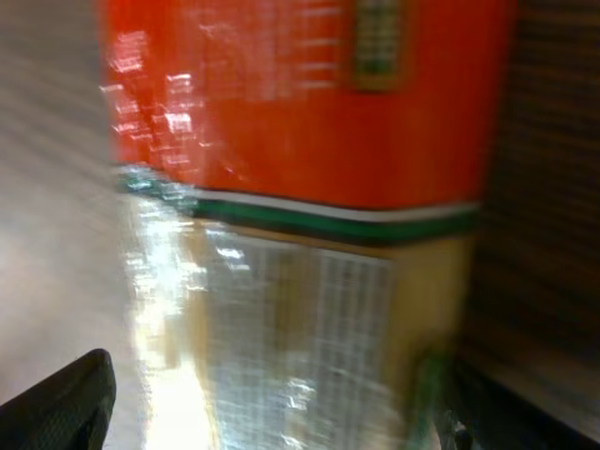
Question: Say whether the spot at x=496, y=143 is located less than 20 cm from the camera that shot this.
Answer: Yes.

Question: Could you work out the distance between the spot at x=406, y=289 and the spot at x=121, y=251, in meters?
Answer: 0.122 m.

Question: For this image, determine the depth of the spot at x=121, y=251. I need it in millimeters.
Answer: 156 mm.

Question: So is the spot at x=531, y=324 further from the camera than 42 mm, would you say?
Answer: Yes.

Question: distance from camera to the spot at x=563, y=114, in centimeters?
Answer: 7.5 cm.

